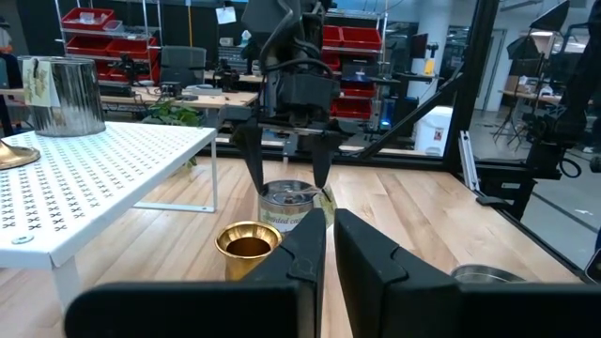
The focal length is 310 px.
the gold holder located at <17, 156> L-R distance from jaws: left 28.2 centimetres
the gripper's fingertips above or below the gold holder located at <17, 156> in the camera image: below
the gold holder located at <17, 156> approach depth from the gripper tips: 17.6 centimetres
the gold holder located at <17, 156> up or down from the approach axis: down
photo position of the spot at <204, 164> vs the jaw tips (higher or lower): higher
